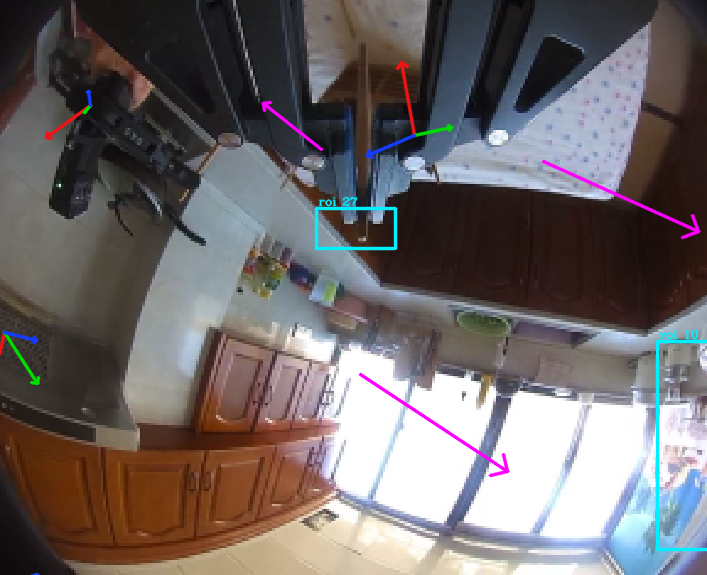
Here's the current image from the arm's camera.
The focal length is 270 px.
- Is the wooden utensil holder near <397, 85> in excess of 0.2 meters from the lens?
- Yes
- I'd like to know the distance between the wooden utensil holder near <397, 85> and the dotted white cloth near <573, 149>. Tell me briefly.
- Looks like 0.33 meters.
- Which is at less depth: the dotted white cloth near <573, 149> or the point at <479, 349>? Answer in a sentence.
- That would be the dotted white cloth near <573, 149>.
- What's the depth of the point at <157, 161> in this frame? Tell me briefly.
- Maybe 0.17 meters.
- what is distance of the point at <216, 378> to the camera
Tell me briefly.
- 0.88 meters or so.
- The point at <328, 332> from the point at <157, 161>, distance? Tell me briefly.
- Around 1.96 meters.
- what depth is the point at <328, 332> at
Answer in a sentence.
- I'd say 2.07 meters.
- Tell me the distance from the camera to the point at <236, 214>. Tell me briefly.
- Around 0.93 meters.
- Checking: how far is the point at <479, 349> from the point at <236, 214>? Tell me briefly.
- Around 1.52 meters.
